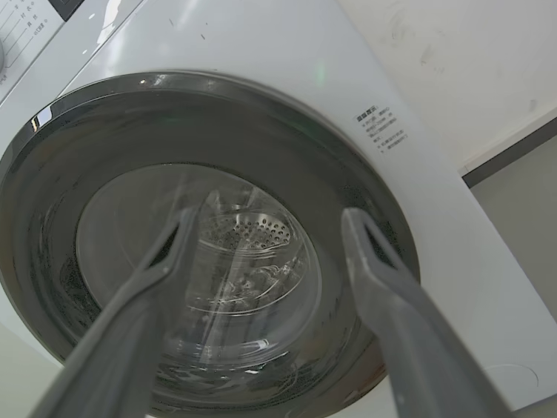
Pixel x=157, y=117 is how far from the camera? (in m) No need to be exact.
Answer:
0.32 metres
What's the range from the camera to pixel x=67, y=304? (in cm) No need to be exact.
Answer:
46 centimetres
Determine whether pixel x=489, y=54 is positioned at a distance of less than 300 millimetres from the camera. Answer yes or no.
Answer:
no
